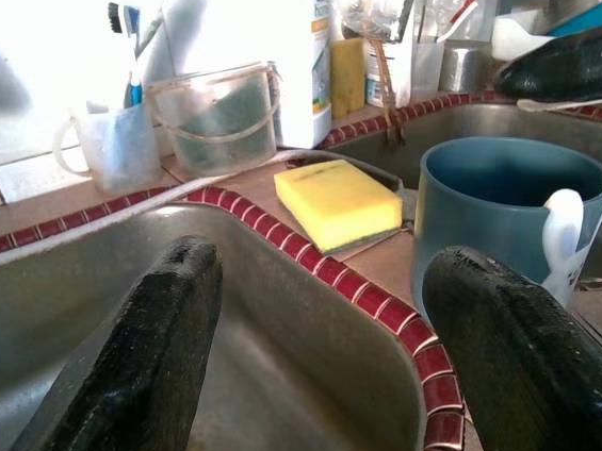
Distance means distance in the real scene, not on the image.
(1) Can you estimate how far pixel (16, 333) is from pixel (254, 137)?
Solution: Best guess: 10.7in.
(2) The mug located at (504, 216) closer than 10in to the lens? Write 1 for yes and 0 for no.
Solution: 1
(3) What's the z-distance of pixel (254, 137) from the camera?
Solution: I'd say 15.8in.
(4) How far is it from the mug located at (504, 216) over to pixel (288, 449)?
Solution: The distance is about 10.7in.
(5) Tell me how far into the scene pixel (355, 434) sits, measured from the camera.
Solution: The depth is 12.9in.
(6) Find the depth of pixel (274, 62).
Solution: Roughly 17.2in from the viewpoint.
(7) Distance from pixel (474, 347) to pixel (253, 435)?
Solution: I get 12.8in.
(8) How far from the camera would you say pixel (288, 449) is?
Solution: About 13.7in from the camera.
